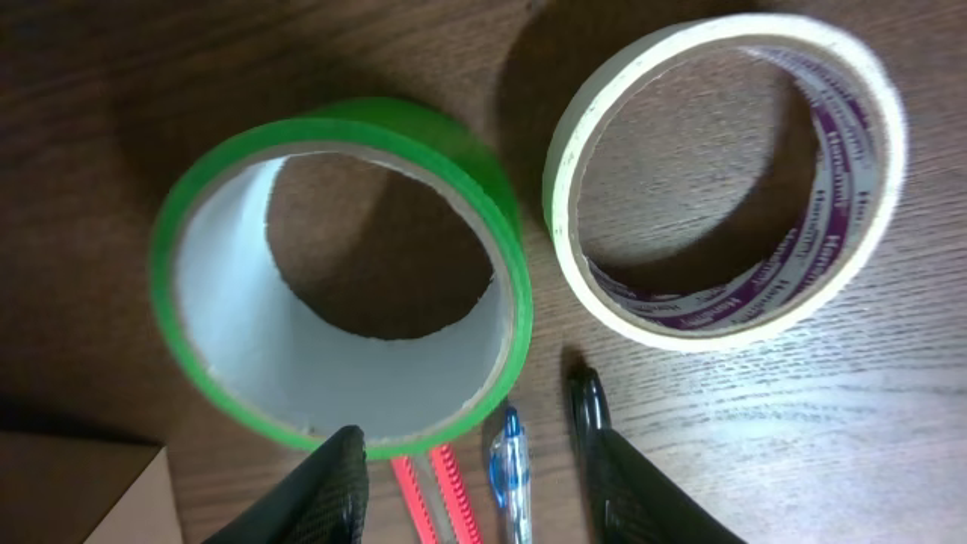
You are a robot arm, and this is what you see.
How far does the hand have to reach forward to get level with the roll at pixel (733, 315)? 5.8 centimeters
Where is the roll at pixel (733, 315) left-right relative to the gripper fingers, and how far? 7.7 centimeters to the right
